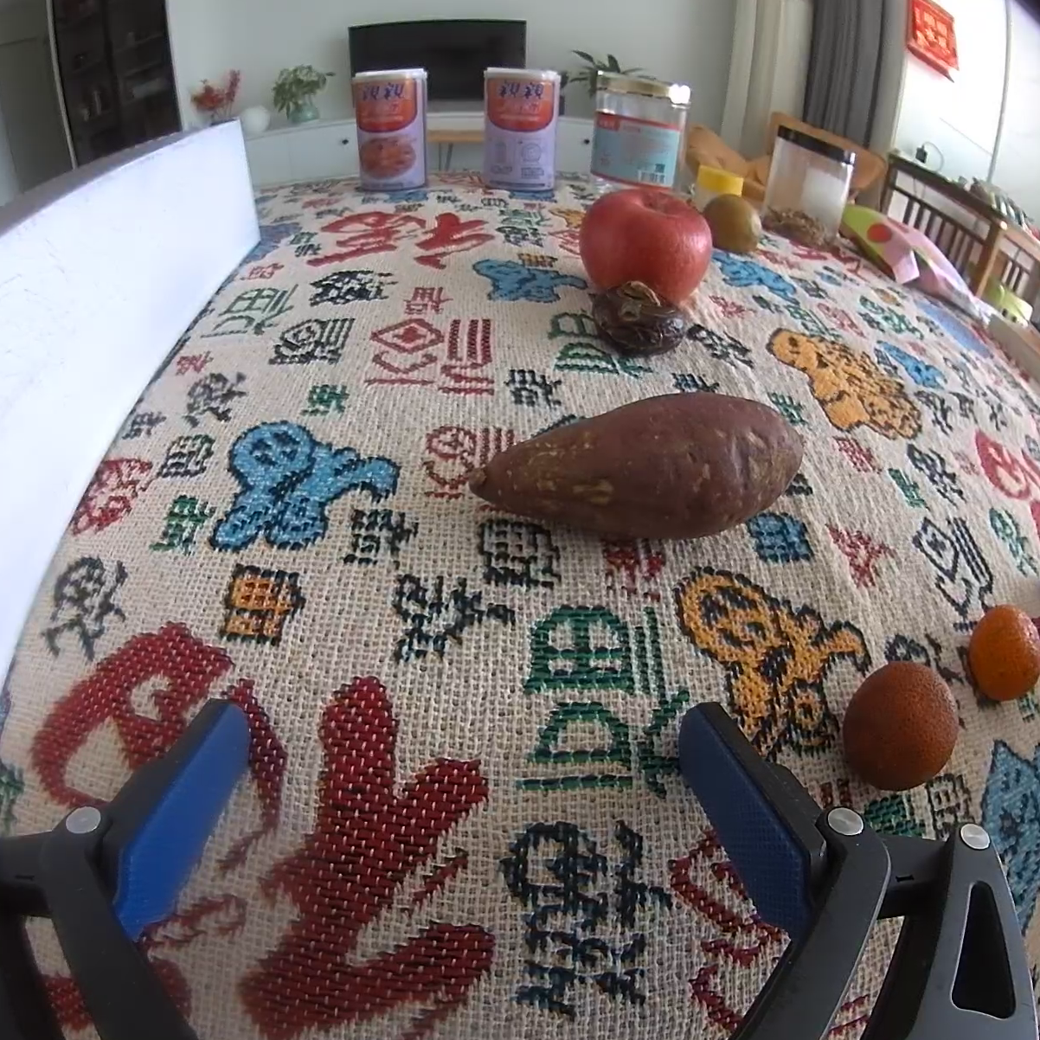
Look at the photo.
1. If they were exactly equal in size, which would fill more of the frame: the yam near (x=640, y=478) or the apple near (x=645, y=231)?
The yam
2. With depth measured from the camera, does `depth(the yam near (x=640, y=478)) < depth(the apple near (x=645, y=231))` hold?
Yes
